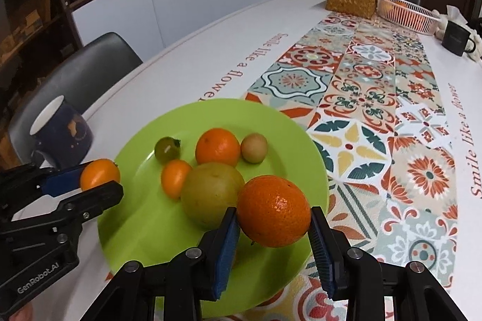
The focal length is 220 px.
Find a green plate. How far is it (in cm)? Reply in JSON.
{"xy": [137, 228], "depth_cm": 15.5}
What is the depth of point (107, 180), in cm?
12.0
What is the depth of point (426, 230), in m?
0.152
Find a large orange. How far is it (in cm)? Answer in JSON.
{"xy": [273, 210], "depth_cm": 9.3}
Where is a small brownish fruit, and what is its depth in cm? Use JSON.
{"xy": [253, 147], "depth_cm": 18.5}
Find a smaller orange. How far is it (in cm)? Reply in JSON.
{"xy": [99, 173], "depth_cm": 11.8}
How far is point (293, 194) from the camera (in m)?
0.099
